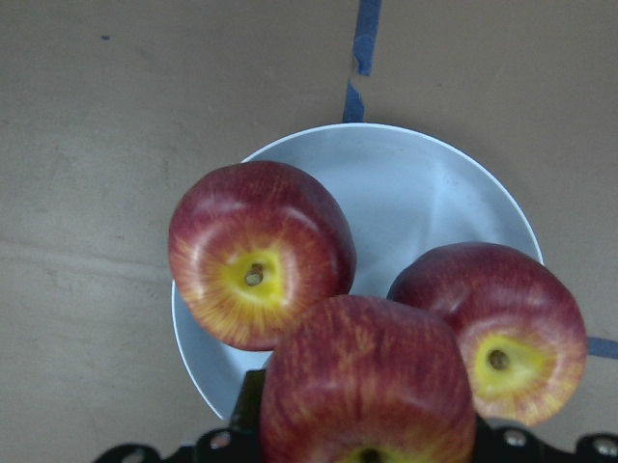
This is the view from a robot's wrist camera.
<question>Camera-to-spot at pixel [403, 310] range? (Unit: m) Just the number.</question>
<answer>0.128</answer>
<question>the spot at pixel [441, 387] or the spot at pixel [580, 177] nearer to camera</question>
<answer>spot at pixel [441, 387]</answer>
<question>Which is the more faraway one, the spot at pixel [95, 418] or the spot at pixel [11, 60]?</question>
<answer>spot at pixel [95, 418]</answer>
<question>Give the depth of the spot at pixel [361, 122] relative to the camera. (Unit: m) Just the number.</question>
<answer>0.218</answer>
